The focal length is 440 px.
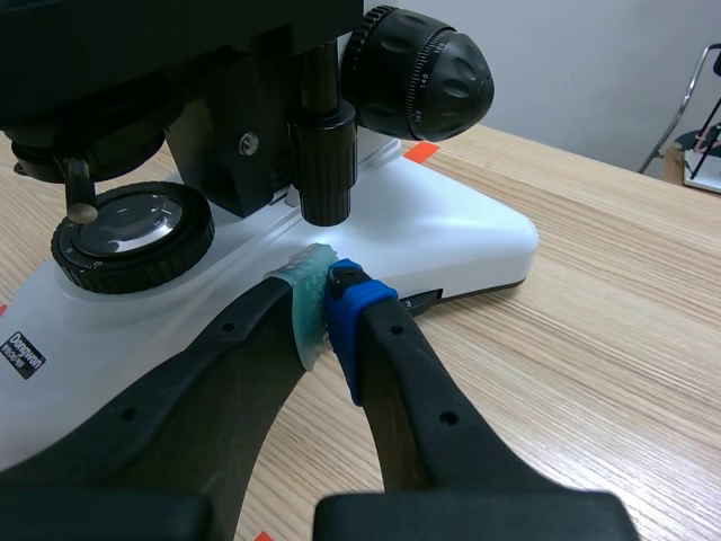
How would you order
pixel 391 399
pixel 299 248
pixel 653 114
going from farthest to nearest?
1. pixel 653 114
2. pixel 299 248
3. pixel 391 399

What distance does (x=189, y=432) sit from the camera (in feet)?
0.233

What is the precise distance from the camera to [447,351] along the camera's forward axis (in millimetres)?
244

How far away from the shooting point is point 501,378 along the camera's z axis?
0.232 m

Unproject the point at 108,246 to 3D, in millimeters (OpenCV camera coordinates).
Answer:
(-105, -9, 176)

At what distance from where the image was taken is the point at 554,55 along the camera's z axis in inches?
42.17

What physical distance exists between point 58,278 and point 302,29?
146 mm

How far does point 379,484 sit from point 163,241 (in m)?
0.140

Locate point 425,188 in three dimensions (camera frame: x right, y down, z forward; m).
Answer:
(0.034, -0.047, 0.261)

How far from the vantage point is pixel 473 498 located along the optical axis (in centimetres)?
4.4

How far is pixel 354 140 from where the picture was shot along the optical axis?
0.165 meters

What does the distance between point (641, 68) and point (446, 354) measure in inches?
43.61

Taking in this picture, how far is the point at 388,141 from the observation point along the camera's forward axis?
0.261 metres

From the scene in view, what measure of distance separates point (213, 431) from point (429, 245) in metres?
0.177

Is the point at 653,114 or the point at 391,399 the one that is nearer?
the point at 391,399

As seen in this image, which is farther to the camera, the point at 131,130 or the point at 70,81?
the point at 131,130

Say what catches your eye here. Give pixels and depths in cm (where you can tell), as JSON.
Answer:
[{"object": "round glass lens", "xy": [133, 231]}, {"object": "stage knob", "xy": [325, 169], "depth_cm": 16.5}]

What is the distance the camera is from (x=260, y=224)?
8.26 inches
